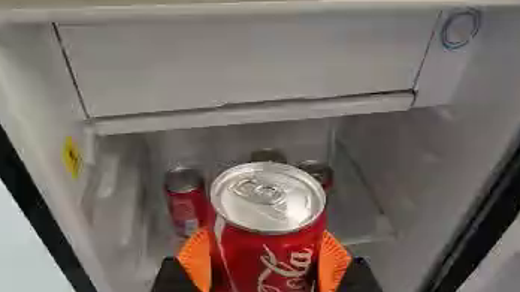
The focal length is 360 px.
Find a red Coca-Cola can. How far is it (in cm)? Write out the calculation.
Position in the image: (269, 202)
Endpoints: (225, 267), (316, 256)
Size in pixels = √((316 - 225)² + (267 - 256)²) = 92 px
Physical size ≈ 3.8 cm
Distance = focal length · physical size / size in pixels = 360 · 3.8 / 92 = 14.9 cm
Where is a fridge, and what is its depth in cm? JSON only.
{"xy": [511, 104], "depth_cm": 32.8}
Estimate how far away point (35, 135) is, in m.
0.248
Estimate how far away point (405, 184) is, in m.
0.520
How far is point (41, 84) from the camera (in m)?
0.258
